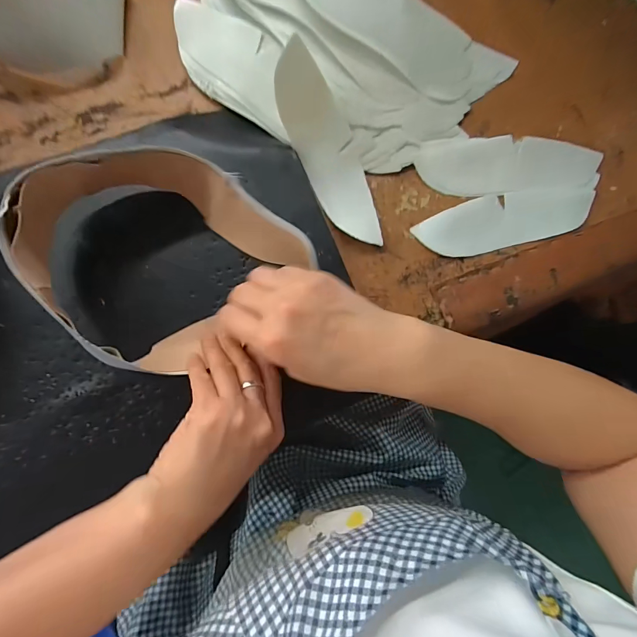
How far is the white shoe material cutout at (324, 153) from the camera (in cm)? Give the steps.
Edges: (285, 46), (382, 246)
True size ≈ 21.5 cm
Size in the image = sqrt((382 - 285)^2 + (246 - 46)^2) = 222 px
Focal length ≈ 360 px
Depth = focal length * true size / size in the image = 360 * 21.5 / 222 = 34.9 cm
